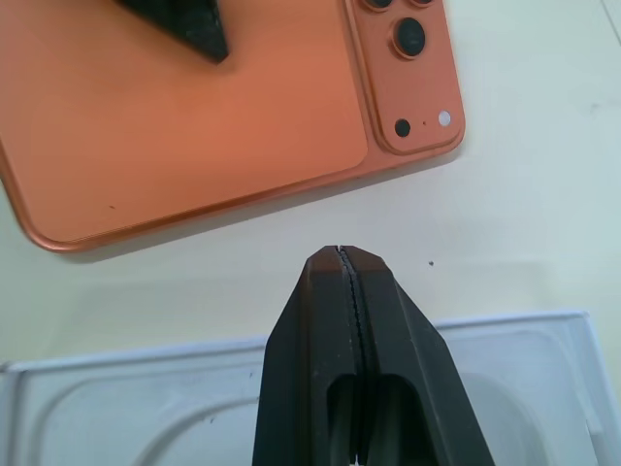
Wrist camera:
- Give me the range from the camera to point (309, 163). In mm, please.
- ~145 millimetres.
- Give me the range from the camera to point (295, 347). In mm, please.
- ~64 millimetres.
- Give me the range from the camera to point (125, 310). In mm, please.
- ~125 millimetres.
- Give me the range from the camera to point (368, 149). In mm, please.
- ~155 millimetres.
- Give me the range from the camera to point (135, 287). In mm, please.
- ~128 millimetres.
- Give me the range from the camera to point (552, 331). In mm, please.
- ~157 millimetres.
